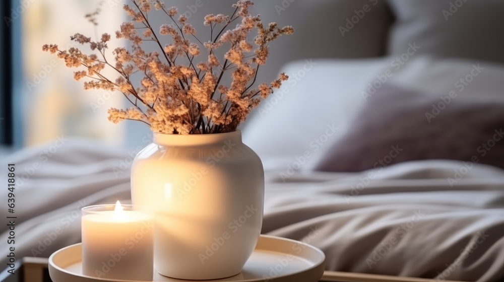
Prompt: I need the length of the vase neck at <197, 139>. Report lengths in m. Number only.
Response: 0.10

